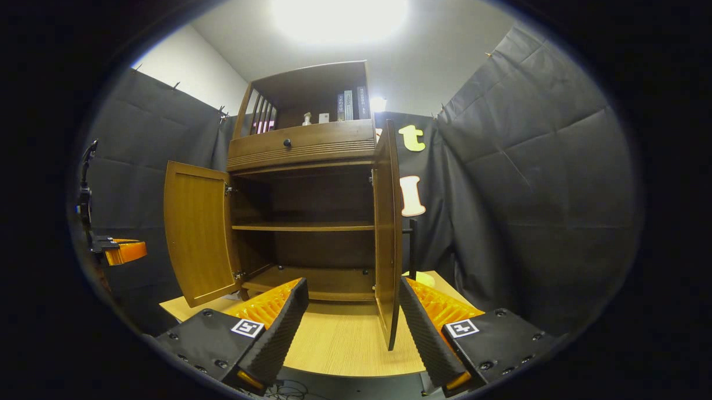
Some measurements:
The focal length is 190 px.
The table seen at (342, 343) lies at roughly 390 millimeters from the camera.
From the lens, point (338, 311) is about 600 millimeters away.
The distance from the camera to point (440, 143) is 1314 millimeters.
